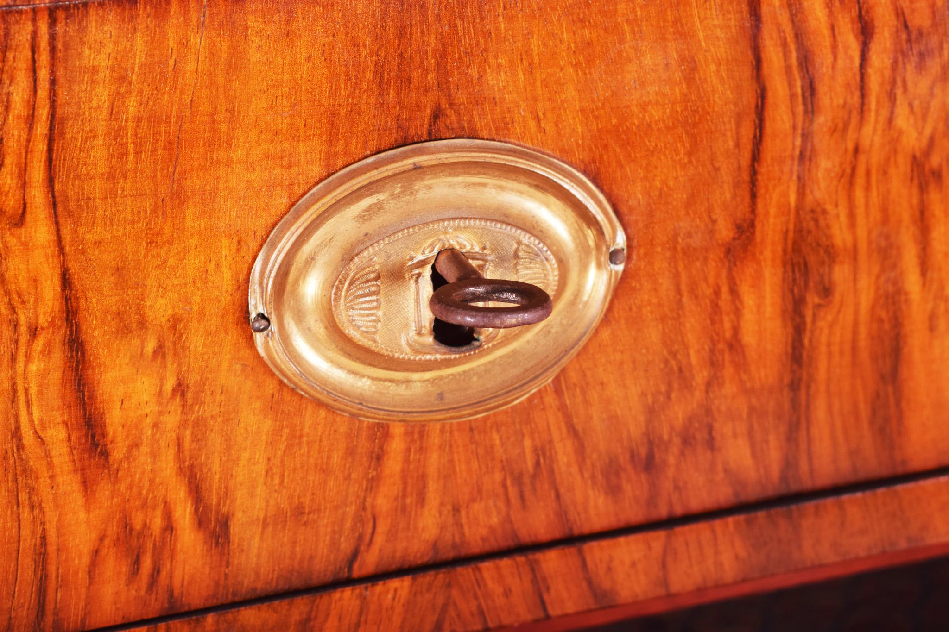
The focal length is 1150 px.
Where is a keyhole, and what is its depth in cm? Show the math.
Location: (449, 328)
Endpoints: (432, 263), (458, 346)
Size in pixels = sqrt((458 - 432)^2 + (346 - 263)^2) = 87 px
Real size: about 1.7 cm
Distance from the camera = focal length * real size / size in pixels = 1150 * 1.7 / 87 = 22.5 cm
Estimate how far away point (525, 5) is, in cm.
20.0
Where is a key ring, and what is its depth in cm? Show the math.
Location: (484, 292)
Endpoints: (439, 287), (549, 315)
Size in pixels = sqrt((549 - 439)^2 + (315 - 287)^2) = 114 px
Real size: about 1.9 cm
Distance from the camera = focal length * real size / size in pixels = 1150 * 1.9 / 114 = 19.2 cm
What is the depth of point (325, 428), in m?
0.22
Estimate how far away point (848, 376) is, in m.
0.25
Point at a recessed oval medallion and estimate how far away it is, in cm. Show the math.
Location: (386, 278)
Endpoints: (255, 333), (617, 222)
Size in pixels = sqrt((617 - 255)^2 + (333 - 222)^2) = 379 px
Real size: about 7.0 cm
Distance from the camera = focal length * real size / size in pixels = 1150 * 7.0 / 379 = 21.2 cm
